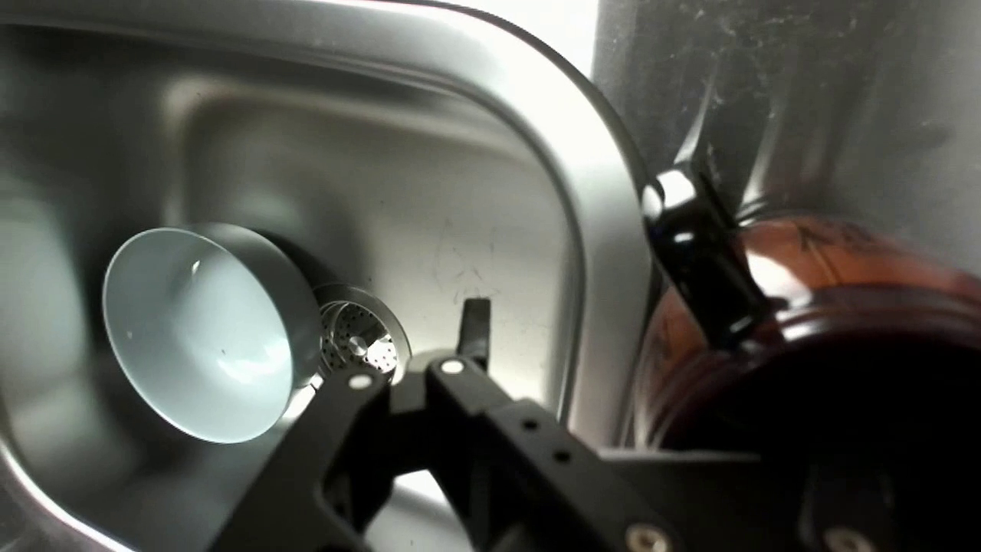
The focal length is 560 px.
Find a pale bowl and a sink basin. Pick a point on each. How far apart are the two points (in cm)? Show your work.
Pale bowl: at (192, 330), depth ≈ 50.0 cm
Sink basin: at (536, 115), depth ≈ 20.7 cm
Difference in the image plane ≈ 30.3 cm
Depth difference = 50.0 − 20.7 = 29.3 cm
Distance = √(difference in the image plane² + depth difference²) = √(30.3² + 29.3²) = 42.1 cm
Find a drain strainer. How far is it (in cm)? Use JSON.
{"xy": [356, 341], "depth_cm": 46.3}
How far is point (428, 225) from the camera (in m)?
0.41
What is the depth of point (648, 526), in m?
0.07
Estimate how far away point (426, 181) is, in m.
0.40
